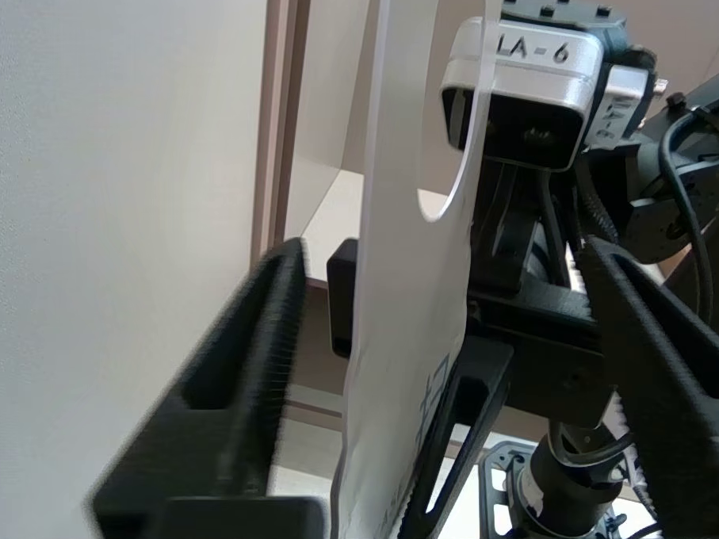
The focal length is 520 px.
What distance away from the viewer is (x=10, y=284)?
0.295 m

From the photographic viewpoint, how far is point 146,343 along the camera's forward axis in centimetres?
49.9

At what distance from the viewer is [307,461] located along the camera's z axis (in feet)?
3.623

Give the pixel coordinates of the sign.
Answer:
(399, 256)

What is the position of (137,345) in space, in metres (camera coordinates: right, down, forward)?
(-0.200, 0.069, 0.482)

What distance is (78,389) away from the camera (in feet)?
1.315

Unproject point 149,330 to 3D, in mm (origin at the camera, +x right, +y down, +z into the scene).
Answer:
(-195, 58, 497)

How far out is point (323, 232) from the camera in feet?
3.171

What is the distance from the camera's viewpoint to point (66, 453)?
40.4 cm

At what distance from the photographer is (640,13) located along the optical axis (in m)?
0.901

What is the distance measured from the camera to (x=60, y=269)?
341mm
